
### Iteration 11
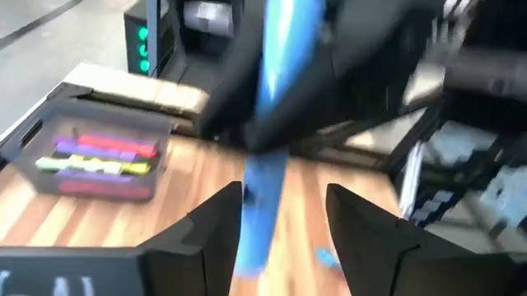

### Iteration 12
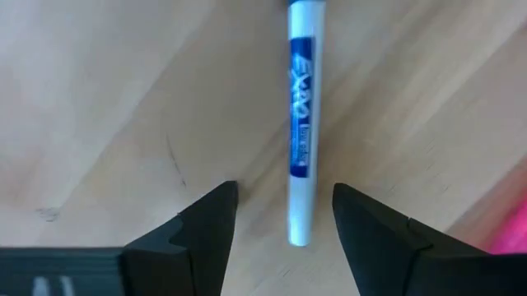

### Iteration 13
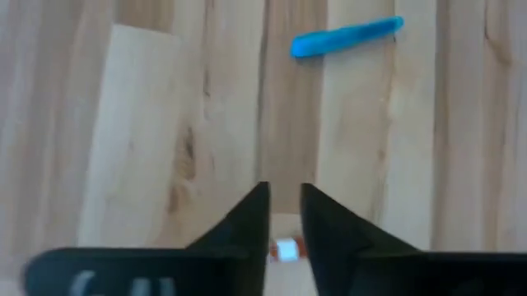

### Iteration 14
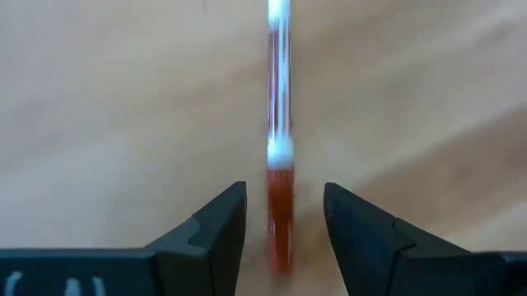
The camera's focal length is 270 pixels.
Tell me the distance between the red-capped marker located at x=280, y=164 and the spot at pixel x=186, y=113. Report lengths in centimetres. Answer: about 4.6 cm
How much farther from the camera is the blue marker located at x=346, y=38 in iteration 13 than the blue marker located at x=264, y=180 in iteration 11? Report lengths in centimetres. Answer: 6.2 cm
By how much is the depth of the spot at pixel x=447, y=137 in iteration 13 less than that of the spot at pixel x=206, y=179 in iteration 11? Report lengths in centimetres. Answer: 30.9 cm
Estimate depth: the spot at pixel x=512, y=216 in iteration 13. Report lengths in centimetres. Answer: about 19.6 cm
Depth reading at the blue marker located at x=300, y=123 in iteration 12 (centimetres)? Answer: about 8.8 cm
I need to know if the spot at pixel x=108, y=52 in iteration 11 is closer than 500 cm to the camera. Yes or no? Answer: yes
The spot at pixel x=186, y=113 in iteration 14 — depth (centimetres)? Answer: about 11.4 cm
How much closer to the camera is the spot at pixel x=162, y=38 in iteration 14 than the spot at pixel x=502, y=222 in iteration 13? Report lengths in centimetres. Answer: 8.0 cm
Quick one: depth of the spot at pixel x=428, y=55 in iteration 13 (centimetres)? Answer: about 19.1 cm
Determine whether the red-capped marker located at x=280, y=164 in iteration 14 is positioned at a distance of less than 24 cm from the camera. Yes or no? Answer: yes
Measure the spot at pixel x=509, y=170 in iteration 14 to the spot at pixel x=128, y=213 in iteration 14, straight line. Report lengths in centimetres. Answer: about 18.2 cm
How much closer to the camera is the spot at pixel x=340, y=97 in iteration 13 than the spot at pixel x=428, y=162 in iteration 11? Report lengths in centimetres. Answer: 53.0 cm
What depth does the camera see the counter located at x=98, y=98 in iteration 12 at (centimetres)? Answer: about 9.4 cm
